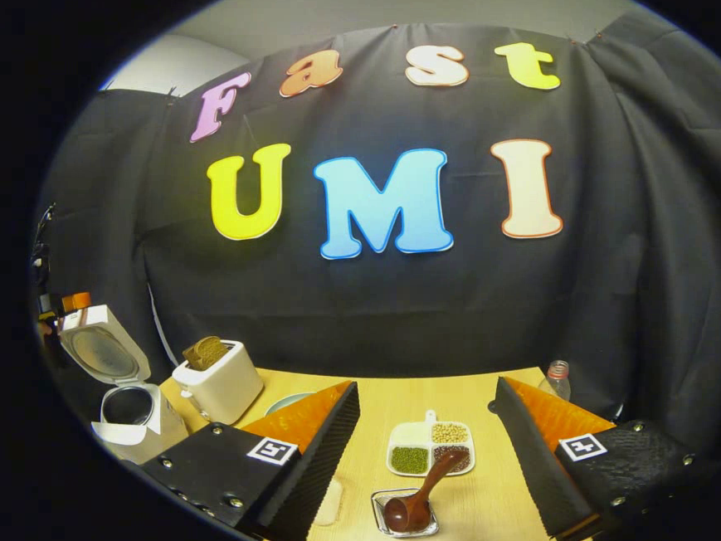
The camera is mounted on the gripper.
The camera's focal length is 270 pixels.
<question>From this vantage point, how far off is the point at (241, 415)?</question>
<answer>55.6 centimetres.</answer>
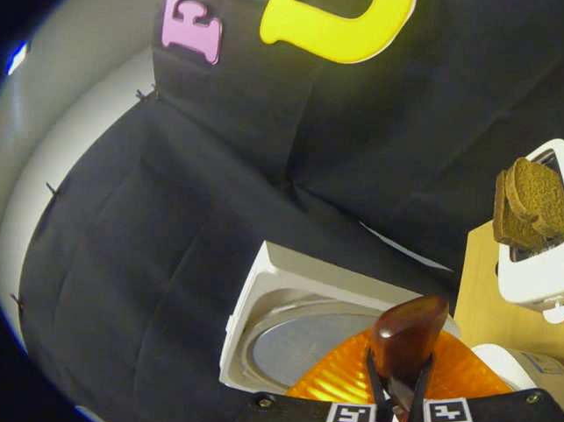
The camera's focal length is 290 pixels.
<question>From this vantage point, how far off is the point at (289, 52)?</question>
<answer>51.7 centimetres.</answer>
